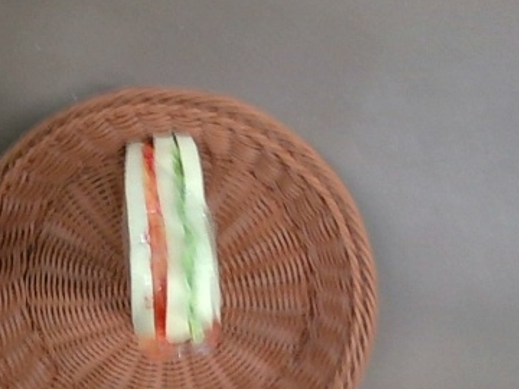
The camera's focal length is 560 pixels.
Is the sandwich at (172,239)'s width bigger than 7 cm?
no
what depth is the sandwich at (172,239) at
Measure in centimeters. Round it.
33 cm
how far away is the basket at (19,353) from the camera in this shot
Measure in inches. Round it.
17 in
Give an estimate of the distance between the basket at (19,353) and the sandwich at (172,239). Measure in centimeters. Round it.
18 cm
